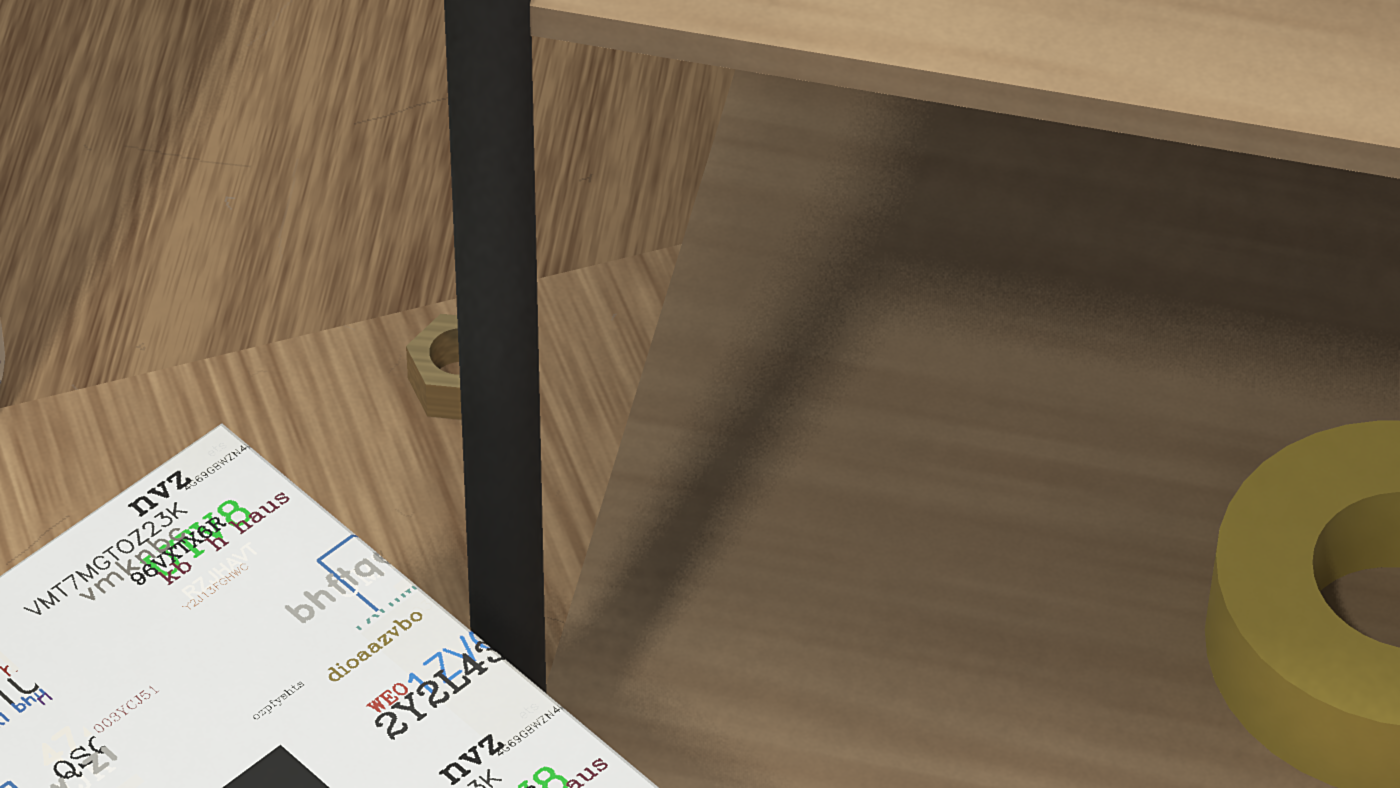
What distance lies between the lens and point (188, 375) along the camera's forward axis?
30.63 inches

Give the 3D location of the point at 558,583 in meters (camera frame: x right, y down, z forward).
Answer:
(-0.023, 0.031, 0.749)

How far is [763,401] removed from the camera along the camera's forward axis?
769 millimetres

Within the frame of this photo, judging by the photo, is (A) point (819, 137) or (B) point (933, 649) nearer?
(B) point (933, 649)

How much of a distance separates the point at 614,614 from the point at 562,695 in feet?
0.060

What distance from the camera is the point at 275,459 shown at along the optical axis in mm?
766

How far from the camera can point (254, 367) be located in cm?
77.9

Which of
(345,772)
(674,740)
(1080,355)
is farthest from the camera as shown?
(1080,355)

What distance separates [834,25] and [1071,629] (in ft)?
0.592

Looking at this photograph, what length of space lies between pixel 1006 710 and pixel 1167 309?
0.092 m

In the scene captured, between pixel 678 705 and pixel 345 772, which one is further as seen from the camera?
pixel 678 705

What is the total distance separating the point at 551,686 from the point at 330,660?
11.9 cm

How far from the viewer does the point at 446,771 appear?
601 millimetres

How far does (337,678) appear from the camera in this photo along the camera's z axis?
0.611m

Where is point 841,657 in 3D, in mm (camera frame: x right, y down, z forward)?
(23, 42, 733)

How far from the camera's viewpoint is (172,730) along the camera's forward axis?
0.605 m

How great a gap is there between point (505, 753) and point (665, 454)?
0.534 ft

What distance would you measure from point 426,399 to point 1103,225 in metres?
0.123

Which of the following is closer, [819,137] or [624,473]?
[624,473]

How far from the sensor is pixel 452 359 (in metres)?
0.780

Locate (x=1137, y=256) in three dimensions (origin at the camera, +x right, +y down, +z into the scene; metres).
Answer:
(0.075, -0.024, 0.792)

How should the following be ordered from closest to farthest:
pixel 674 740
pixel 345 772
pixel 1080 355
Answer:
1. pixel 345 772
2. pixel 674 740
3. pixel 1080 355

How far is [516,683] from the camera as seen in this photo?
61.1cm
